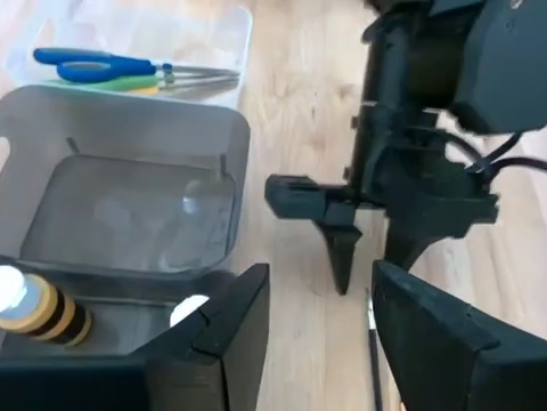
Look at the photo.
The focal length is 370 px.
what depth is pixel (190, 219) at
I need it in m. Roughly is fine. 0.34 meters or so.
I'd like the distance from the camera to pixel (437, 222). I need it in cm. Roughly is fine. Close to 21 centimeters.
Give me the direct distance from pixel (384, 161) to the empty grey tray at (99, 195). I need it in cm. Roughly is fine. Approximately 26 centimeters.
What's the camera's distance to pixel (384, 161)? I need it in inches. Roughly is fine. Its depth is about 9 inches.
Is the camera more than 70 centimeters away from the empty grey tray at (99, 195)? nope
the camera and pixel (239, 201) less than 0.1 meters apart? nope
